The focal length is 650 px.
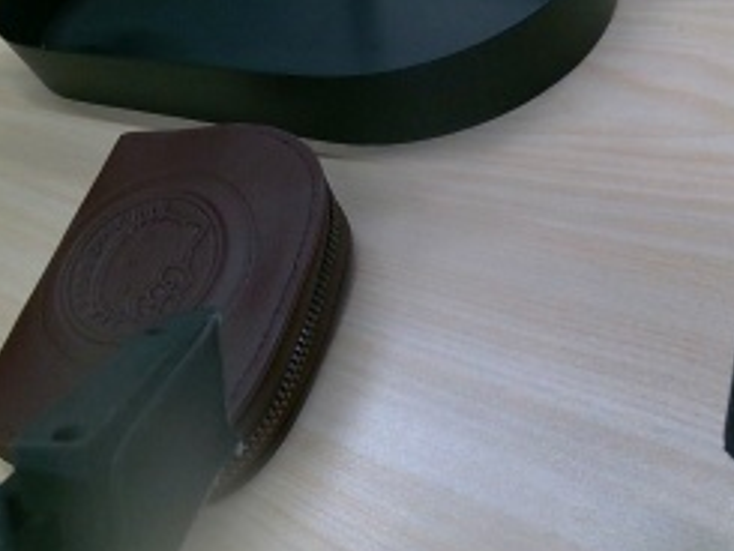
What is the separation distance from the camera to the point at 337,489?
0.524 feet

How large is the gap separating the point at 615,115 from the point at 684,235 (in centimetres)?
5.2

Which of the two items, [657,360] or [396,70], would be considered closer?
[657,360]

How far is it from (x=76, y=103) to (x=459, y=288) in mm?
216

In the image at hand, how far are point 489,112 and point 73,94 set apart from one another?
196 mm

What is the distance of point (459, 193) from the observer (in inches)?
7.99

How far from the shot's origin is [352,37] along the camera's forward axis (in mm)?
267

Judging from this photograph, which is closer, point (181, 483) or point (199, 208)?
point (181, 483)

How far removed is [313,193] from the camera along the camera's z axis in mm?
178

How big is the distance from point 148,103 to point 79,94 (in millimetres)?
47

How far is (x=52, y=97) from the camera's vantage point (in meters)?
0.318

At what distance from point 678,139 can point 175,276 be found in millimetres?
149

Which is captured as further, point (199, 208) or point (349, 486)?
point (199, 208)

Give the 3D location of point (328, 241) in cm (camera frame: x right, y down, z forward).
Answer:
(-1.0, -0.9, 17.8)

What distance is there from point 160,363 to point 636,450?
0.358 ft

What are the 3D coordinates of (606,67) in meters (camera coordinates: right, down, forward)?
(0.081, -0.070, 0.215)

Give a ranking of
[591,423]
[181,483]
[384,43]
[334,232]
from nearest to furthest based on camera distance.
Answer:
[181,483]
[591,423]
[334,232]
[384,43]

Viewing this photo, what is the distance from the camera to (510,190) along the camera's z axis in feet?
0.647

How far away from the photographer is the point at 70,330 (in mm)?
176

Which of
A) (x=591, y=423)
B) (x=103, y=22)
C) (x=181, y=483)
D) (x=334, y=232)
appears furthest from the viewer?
(x=103, y=22)

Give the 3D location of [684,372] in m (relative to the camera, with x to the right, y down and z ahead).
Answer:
(0.076, 0.023, 0.148)

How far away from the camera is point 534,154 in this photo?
0.665 feet

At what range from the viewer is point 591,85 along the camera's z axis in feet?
0.697
